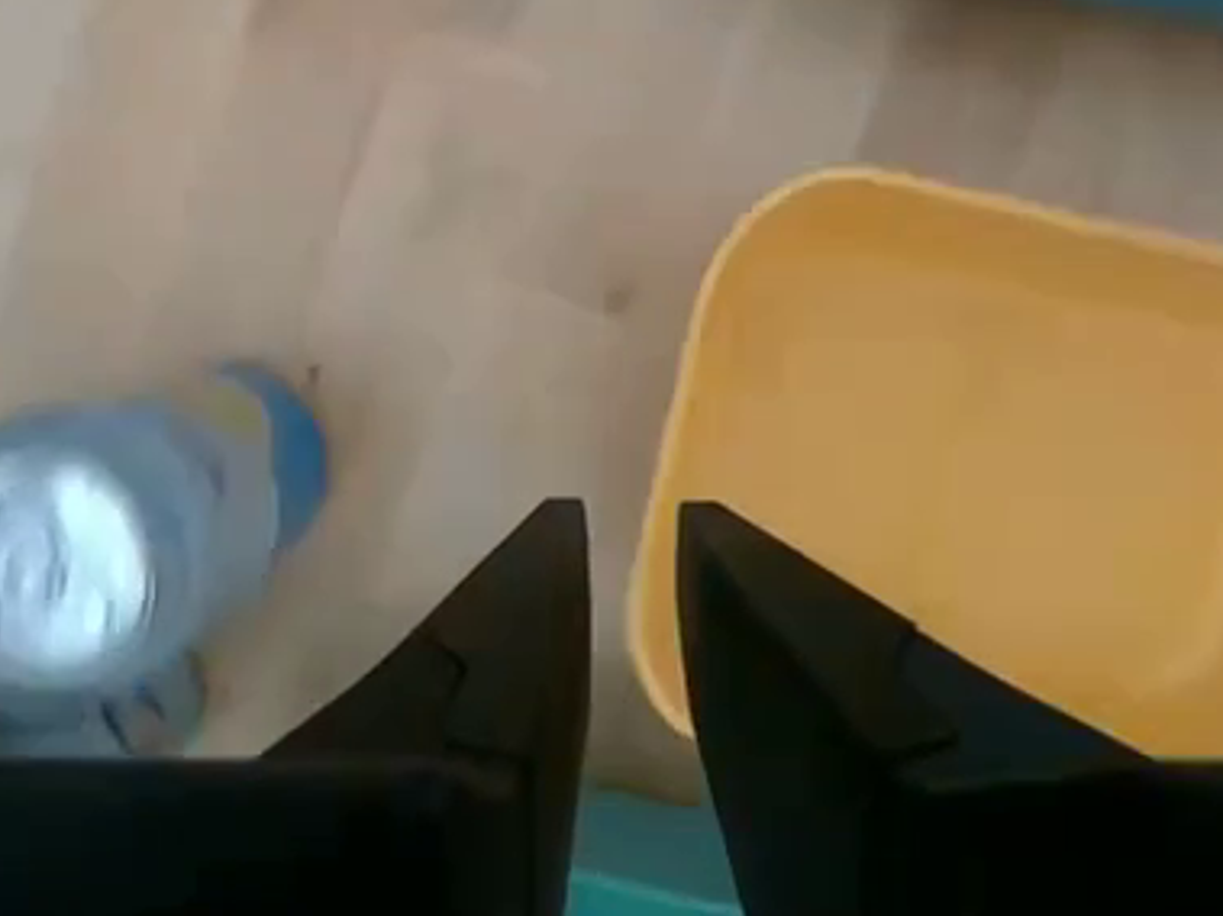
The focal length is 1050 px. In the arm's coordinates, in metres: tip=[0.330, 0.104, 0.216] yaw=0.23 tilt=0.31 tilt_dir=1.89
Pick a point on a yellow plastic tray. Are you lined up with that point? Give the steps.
Yellow plastic tray: at (1143, 449)
Where the gripper would land: (609, 401)
Gap right in the image ≈ 0.166 m
Gap up in the image ≈ -0.015 m
Image right, in the arm's axes = (cos(yaw), sin(yaw)) = (cos(0.23), sin(0.23)) = (0.974, 0.228)
Image up, in the arm's axes = (-sin(yaw), cos(yaw)) = (-0.228, 0.974)
Move = gap right × image right + gap up × image up = 0.166 × (0.974, 0.228) + (-0.015) × (-0.228, 0.974) = (0.165, 0.023) m
New position = tip + move = (0.330, 0.104) + (0.165, 0.023) = (0.495, 0.127) m
Distance to move = √(0.165² + 0.023²) = 0.167 m
Lined up (within 0.02 m)? 0.167 ≥ 0.02, so no
